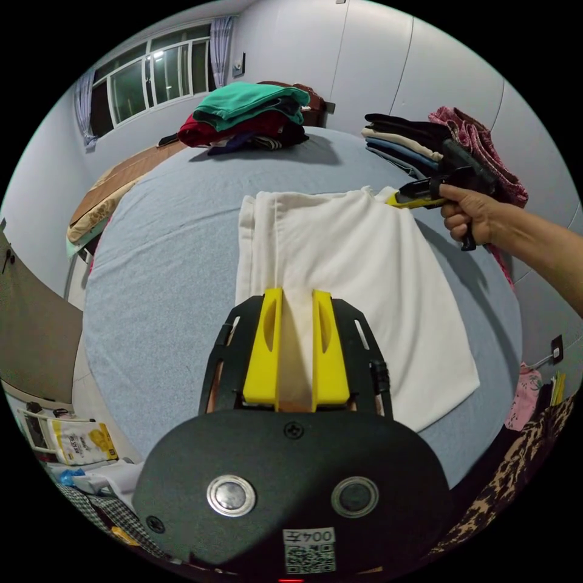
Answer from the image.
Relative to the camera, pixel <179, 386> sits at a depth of 126 mm.
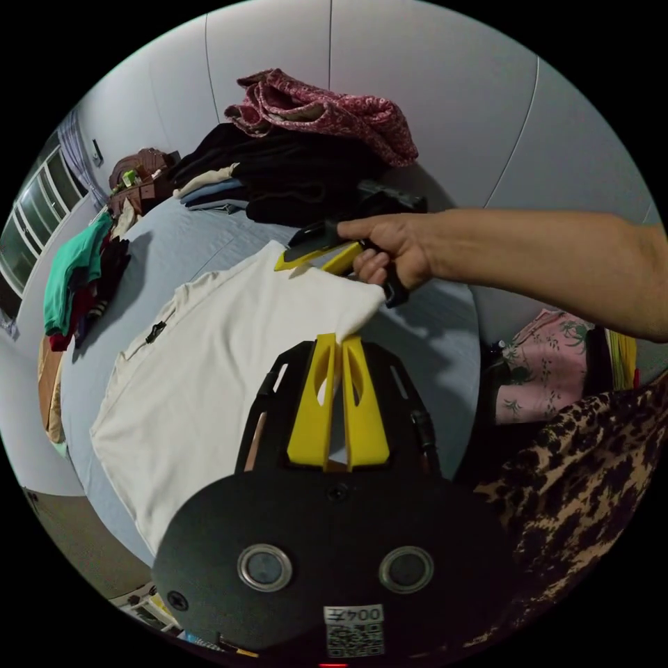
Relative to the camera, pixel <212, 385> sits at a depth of 256 mm.
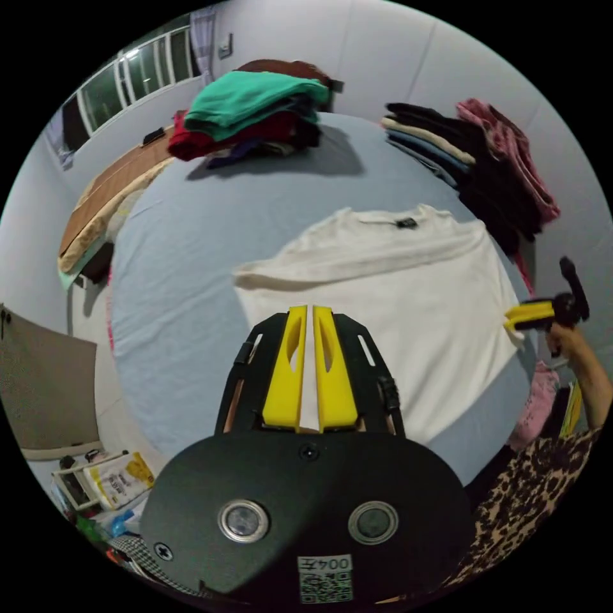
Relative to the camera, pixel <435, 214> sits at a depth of 298 mm.
